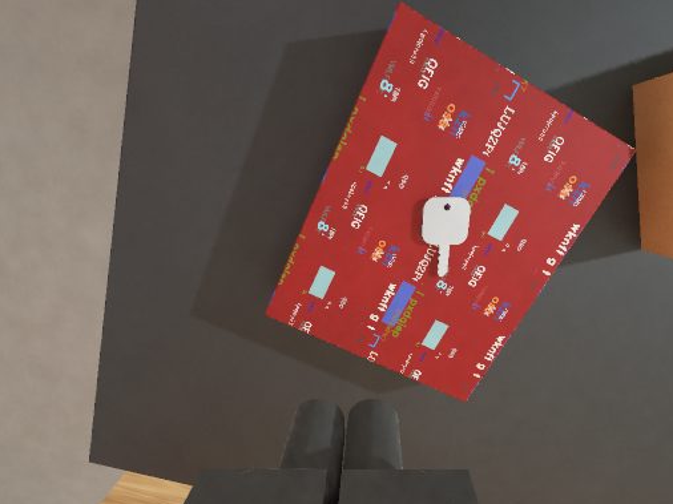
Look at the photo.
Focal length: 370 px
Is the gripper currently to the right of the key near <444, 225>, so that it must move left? No
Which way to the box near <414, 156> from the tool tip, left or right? Right
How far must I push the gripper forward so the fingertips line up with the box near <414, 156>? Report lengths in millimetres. ~149 mm
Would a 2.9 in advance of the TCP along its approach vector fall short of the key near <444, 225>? Yes
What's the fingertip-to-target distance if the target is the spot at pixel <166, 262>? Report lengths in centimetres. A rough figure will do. ~23 cm
